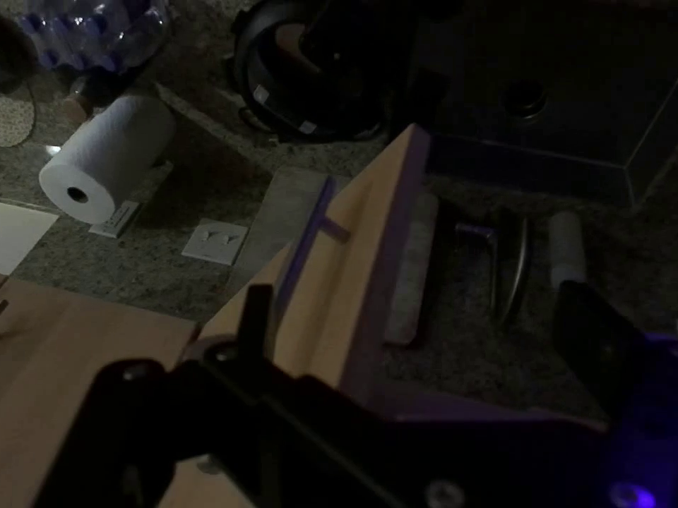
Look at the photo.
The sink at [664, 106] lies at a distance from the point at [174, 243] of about 1.054 metres.
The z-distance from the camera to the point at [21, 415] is 0.555 metres.
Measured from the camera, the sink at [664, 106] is 1.068 metres away.
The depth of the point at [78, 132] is 1.045 metres.
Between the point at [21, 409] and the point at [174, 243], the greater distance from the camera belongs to the point at [174, 243].
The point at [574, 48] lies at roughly 1.032 metres from the camera.
